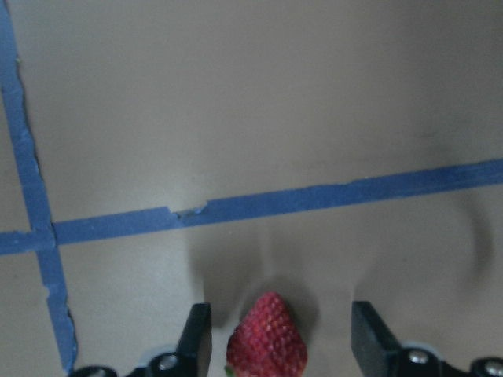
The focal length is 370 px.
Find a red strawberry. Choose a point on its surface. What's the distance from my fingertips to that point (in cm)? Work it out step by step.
Where the fingertips would meet: at (280, 321), depth ≈ 16.0 cm
Red strawberry: at (266, 347), depth ≈ 13.3 cm
Ahead = object depth - fingertip depth = 13.3 - 16.0 = -2.7 cm
Right of the fingertips ≈ -0.7 cm
Down from the fingertips ≈ 0.0 cm
Straight-line distance = sqrt(ahead^2 + right^2 + down^2) = sqrt((-2.7)^2 + (-0.7)^2 + 0.0^2) = 2.8 cm
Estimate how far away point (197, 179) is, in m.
0.15
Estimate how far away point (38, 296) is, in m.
0.16
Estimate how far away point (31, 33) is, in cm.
14.3
